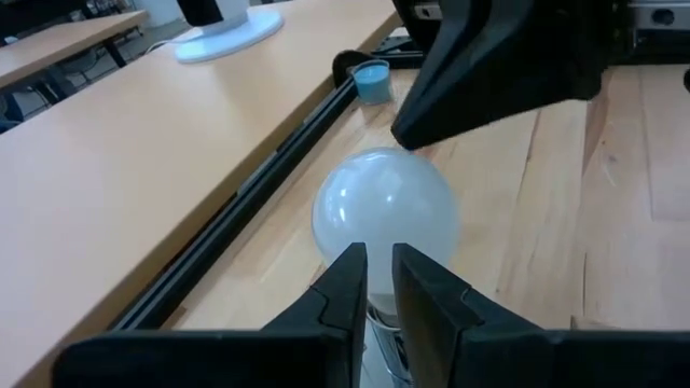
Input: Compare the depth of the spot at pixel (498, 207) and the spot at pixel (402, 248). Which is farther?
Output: the spot at pixel (498, 207)
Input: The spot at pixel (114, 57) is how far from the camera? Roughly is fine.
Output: ~94 inches
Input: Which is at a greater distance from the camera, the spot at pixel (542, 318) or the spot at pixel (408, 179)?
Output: the spot at pixel (542, 318)
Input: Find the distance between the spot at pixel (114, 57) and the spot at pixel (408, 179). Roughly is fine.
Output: ~117 inches
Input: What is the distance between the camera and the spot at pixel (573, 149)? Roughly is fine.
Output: ~13 inches
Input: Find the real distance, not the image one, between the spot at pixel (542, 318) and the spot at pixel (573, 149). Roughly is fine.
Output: ~7 inches
